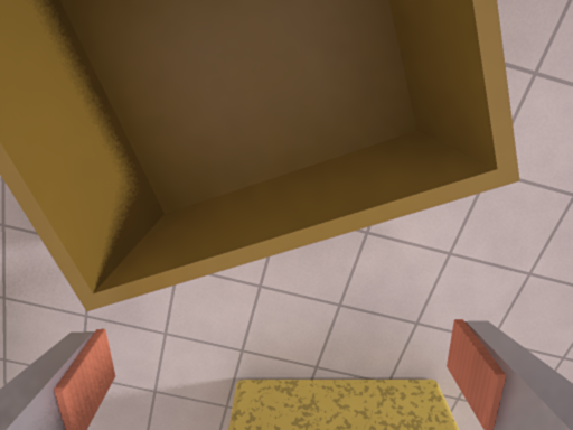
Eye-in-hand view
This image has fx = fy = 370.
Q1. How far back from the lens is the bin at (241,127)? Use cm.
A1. 14.5 cm.

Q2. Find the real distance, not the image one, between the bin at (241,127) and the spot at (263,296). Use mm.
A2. 79 mm.

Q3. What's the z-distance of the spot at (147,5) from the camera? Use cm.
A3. 13.0 cm.

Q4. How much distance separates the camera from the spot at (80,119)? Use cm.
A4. 12.0 cm.

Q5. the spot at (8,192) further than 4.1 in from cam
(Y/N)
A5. Y.

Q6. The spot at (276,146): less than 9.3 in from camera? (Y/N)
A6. Y.

